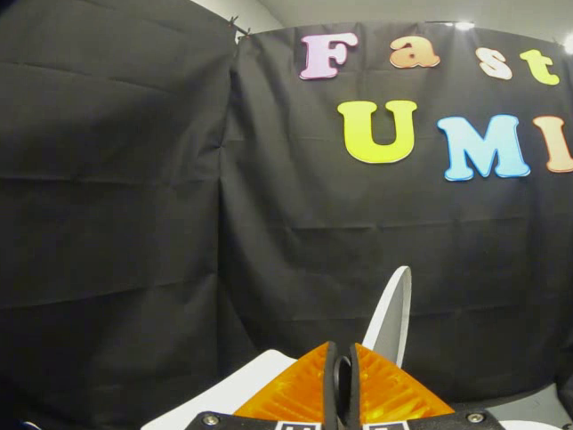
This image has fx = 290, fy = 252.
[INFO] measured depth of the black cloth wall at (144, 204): 86.6 centimeters
